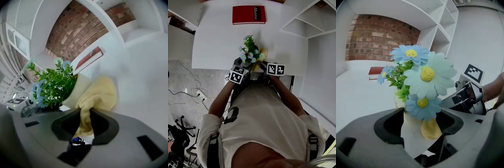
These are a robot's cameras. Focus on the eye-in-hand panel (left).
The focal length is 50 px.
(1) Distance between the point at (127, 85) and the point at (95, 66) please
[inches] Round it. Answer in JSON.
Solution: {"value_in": 8}
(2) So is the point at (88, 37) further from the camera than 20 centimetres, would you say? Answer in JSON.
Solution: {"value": true}
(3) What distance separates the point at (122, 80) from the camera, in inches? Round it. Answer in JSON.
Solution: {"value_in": 5}
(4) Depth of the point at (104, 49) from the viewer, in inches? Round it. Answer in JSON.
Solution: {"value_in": 12}
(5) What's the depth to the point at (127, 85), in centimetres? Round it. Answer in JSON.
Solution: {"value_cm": 10}
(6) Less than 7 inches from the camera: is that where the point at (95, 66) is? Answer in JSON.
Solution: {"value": false}
